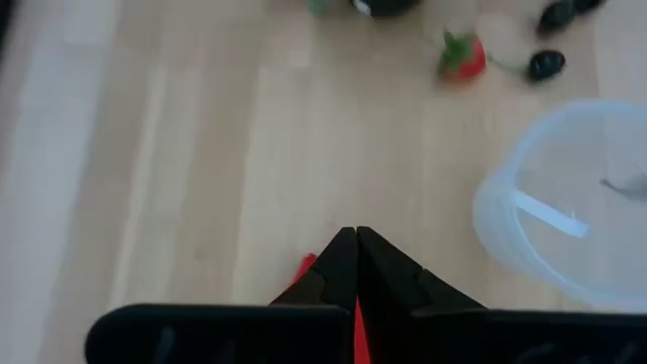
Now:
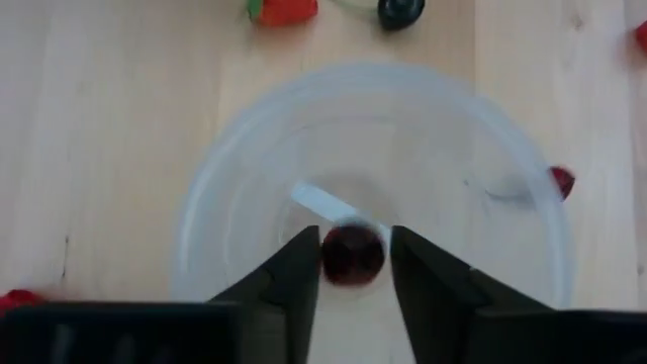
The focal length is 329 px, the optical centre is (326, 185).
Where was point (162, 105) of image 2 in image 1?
[385, 139]
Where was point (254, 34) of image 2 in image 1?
[438, 90]
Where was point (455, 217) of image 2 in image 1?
[601, 210]
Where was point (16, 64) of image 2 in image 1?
[292, 117]
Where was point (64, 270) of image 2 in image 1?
hidden
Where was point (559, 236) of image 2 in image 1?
out of view
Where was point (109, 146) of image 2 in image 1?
[354, 166]
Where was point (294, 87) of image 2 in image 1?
[472, 123]
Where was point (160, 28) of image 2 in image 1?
[378, 89]
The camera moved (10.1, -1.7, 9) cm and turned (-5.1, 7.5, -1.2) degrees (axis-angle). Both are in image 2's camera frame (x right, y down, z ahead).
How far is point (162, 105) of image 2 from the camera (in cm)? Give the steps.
In image 1: (385, 139)
Lens distortion: small
Corrected for the turn = (385, 139) rotated by (5.1, -7.5, 1.2) degrees = (343, 110)
Parallax in x = 343 - 162 = 181 px
Pixels from centre = 343 - 326 = 17 px
Depth = (focal length * move right - pixels from centre * move ahead) / parallax = (329 * 10.1 - 17 * 9) / 181 = (3322.9 - 153) / 181 = 3169.9 / 181 = 17.5 cm
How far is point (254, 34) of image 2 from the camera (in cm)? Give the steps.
In image 1: (438, 90)
Lens distortion: small
Corrected for the turn = (438, 90) rotated by (5.1, -7.5, 1.2) degrees = (396, 63)
Parallax in x = 396 - 254 = 142 px
Pixels from centre = 396 - 326 = 70 px
Depth = (focal length * move right - pixels from centre * move ahead) / parallax = (329 * 10.1 - 70 * 9) / 142 = (3322.9 - 630) / 142 = 2692.9 / 142 = 19.0 cm
